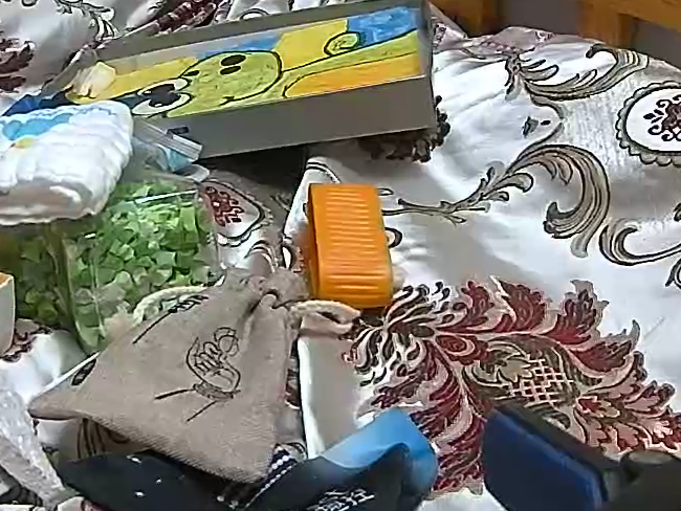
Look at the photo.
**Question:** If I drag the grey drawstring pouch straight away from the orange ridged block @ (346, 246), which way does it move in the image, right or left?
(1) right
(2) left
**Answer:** 2

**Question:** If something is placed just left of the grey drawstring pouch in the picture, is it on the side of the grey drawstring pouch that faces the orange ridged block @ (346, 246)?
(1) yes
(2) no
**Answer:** 2

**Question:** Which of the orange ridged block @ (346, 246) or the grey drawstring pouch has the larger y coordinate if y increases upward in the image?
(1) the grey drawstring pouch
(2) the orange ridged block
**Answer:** 2

